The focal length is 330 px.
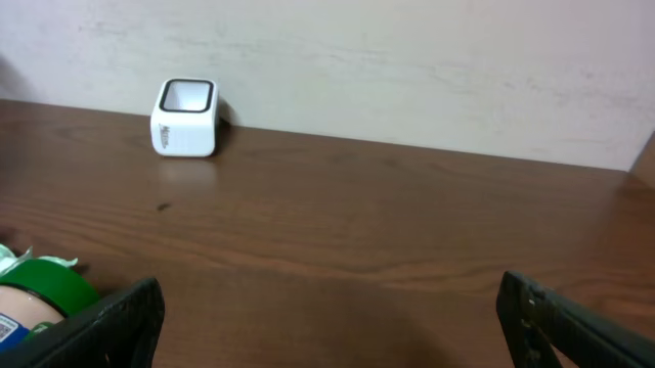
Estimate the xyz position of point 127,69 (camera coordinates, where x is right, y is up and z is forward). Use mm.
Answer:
(-346, 200, 578)

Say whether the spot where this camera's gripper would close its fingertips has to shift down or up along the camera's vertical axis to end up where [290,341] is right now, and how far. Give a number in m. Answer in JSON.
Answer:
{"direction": "down", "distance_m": 0.091}

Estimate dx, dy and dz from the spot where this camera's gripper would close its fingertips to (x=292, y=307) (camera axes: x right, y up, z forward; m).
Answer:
(-0.028, -0.073, 0.192)

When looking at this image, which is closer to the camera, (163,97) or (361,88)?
(163,97)

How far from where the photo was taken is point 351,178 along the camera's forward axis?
487mm

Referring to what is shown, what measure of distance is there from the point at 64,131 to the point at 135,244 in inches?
12.96

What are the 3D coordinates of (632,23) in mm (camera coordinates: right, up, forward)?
(459, 238, 491)

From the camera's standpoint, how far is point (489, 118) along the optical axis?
22.76 inches

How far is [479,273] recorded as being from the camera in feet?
1.13

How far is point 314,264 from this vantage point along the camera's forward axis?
334mm

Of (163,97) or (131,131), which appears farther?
(131,131)

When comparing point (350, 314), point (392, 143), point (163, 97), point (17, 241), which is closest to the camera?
point (350, 314)

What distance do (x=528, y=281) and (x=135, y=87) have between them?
0.67 metres

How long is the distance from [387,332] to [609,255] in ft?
1.03

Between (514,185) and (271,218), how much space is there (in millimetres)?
386

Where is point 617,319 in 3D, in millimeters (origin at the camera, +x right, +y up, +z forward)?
(275, -129, 309)

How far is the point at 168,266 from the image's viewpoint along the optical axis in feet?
1.02

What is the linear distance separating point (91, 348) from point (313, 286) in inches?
9.93

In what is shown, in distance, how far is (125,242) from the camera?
331 millimetres

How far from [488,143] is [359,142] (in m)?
0.24

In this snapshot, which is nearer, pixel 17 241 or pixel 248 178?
pixel 17 241

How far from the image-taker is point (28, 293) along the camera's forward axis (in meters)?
0.20

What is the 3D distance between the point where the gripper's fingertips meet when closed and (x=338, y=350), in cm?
19.0

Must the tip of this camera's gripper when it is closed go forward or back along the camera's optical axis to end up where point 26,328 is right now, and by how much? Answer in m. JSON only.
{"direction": "forward", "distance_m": 0.097}

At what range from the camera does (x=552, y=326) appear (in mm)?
73

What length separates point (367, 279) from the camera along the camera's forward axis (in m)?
0.32

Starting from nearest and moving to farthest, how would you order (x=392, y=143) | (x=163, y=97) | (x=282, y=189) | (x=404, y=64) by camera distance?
(x=282, y=189) → (x=163, y=97) → (x=404, y=64) → (x=392, y=143)
